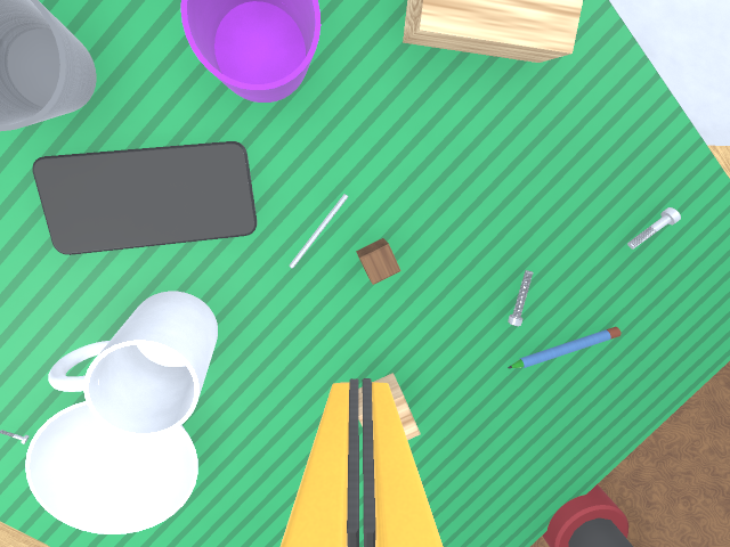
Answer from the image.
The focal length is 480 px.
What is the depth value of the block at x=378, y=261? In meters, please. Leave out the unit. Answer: 0.393
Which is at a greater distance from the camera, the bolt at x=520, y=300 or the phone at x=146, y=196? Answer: bolt
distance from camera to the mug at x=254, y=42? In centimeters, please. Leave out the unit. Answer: 35.3
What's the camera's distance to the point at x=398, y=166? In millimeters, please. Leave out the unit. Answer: 400
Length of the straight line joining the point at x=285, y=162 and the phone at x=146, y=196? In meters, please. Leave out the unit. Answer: 0.109
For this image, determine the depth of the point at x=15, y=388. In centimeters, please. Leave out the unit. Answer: 39.8
